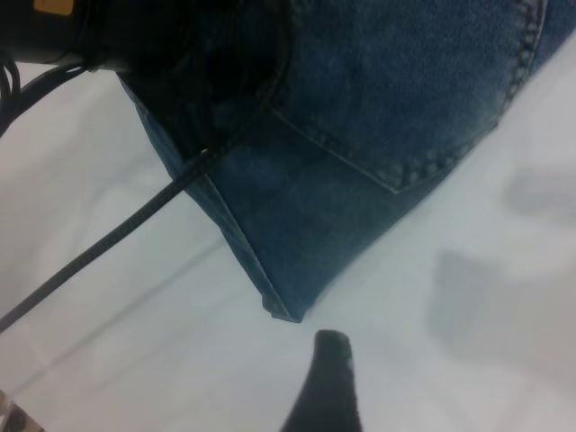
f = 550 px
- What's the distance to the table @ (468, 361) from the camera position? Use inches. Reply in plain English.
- That's 11.8 inches.
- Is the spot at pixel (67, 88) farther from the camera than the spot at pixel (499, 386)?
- Yes.
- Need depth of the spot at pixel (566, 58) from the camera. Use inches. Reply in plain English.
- That's 11.1 inches.
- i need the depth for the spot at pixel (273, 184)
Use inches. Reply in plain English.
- Somewhere near 12.8 inches.
